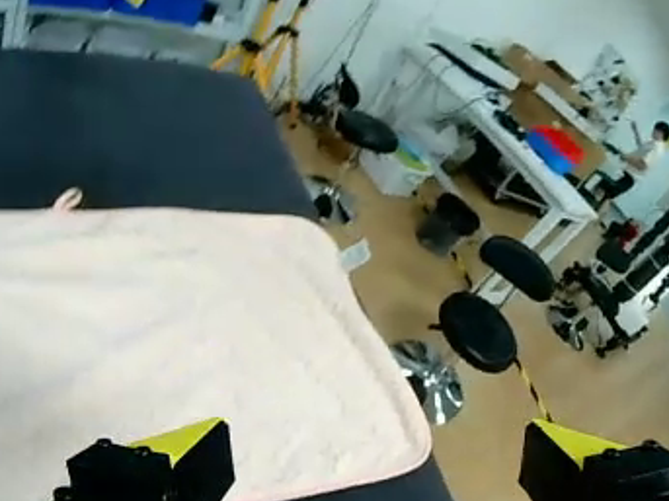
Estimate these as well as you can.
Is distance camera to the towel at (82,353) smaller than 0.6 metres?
Yes.
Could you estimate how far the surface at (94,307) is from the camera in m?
0.34 metres.
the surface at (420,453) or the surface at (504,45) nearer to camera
The surface at (420,453).
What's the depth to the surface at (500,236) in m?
1.25 metres.
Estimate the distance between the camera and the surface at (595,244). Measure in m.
3.39 metres.
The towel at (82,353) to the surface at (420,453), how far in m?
0.34 metres.
